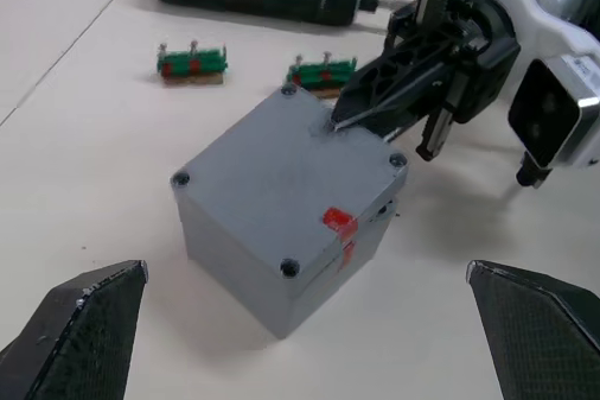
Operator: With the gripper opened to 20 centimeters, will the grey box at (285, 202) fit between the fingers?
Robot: Yes
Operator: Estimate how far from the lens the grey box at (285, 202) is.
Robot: About 19.2 centimeters
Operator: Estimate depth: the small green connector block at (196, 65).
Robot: About 32.7 centimeters
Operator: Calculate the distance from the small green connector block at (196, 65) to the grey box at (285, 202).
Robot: About 18.1 centimeters
